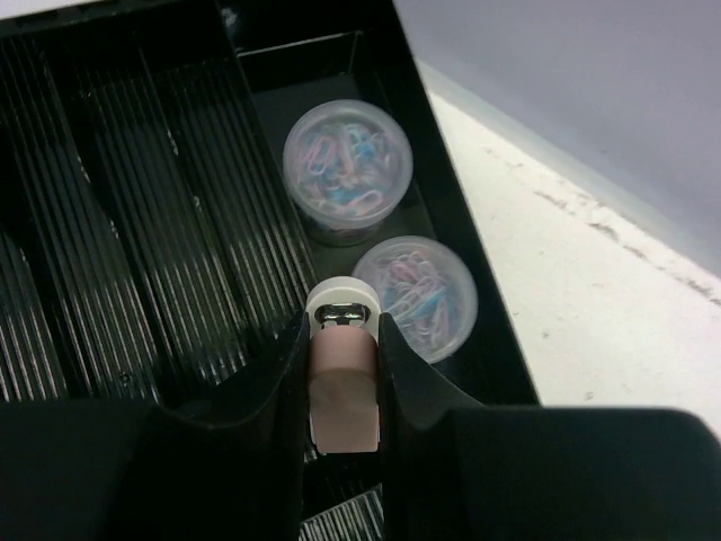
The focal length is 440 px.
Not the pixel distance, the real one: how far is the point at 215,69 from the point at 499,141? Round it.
Best guess: 18 cm.
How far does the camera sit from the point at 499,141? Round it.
28 cm or so.
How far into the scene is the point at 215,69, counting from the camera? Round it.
Maybe 24 cm.
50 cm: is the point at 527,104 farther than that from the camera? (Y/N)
N
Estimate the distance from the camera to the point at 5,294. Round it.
It's about 21 cm away.
